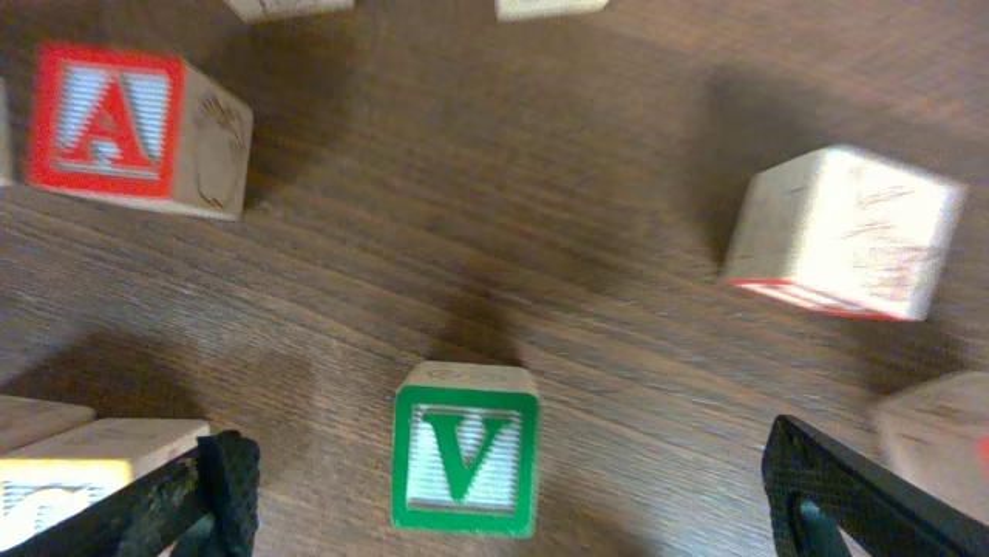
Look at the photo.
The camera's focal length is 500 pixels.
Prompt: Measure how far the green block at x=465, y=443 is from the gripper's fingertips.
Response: approx. 10 mm

